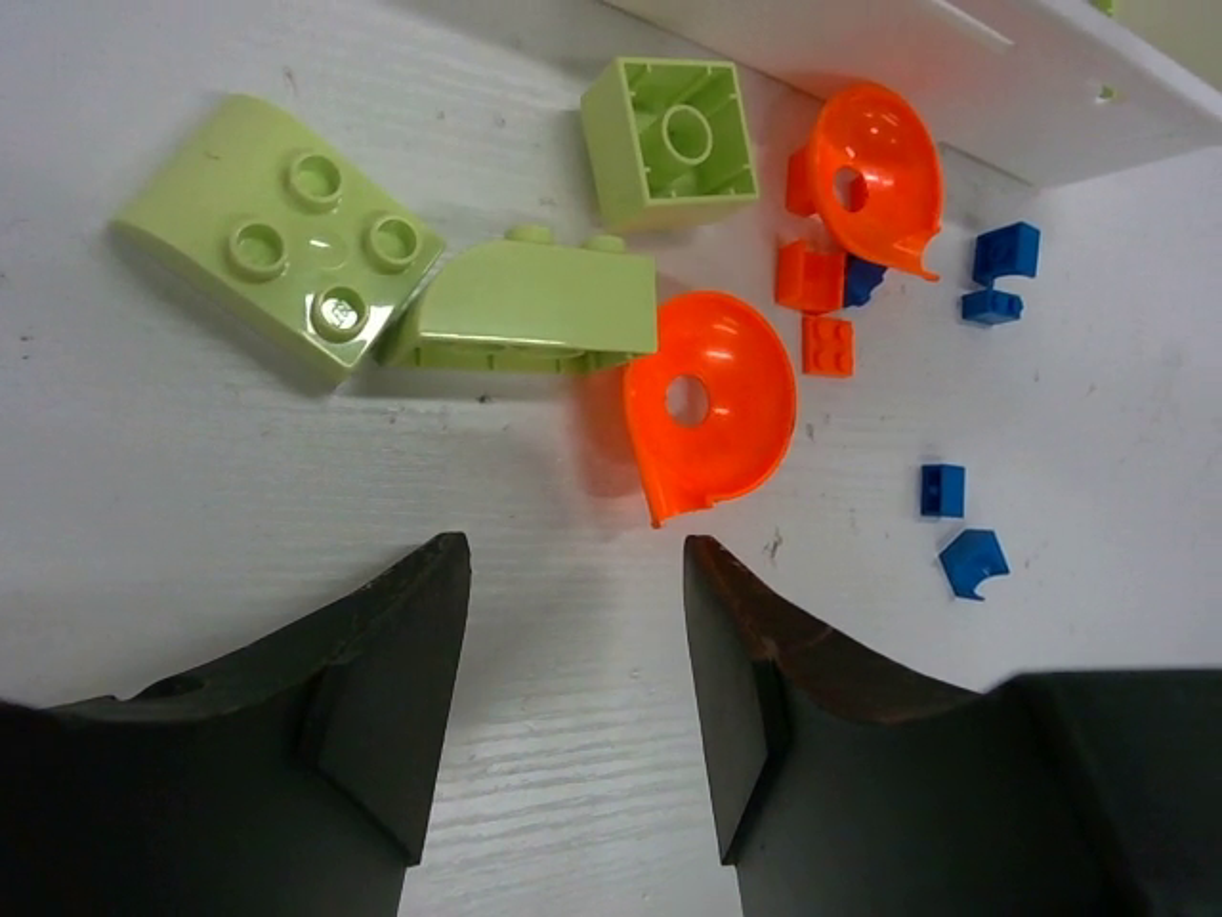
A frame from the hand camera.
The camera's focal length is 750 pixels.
Q: Relative position in the image: is the orange disc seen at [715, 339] right or left of the green brick seen at [256, 211]? Format: JSON
A: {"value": "right"}
Q: With an aperture of 1.8 cm, is the gripper wide enough for the green brick seen at [256, 211]? Format: JSON
A: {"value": false}
